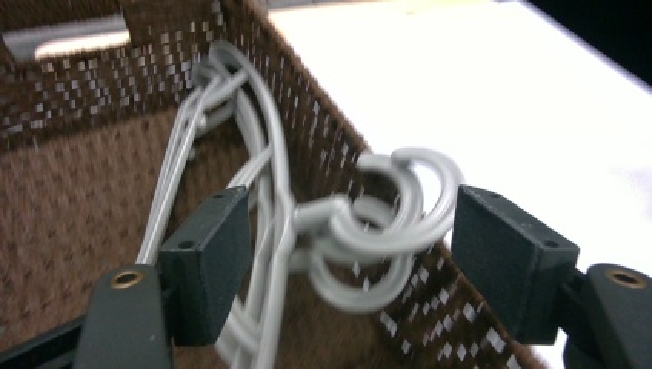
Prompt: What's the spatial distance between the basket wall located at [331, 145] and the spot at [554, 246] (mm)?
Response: 167 mm.

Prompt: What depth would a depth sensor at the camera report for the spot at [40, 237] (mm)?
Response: 245 mm.

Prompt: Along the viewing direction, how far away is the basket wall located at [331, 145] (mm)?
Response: 226 mm.

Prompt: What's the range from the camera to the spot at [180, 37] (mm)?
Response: 305 mm.

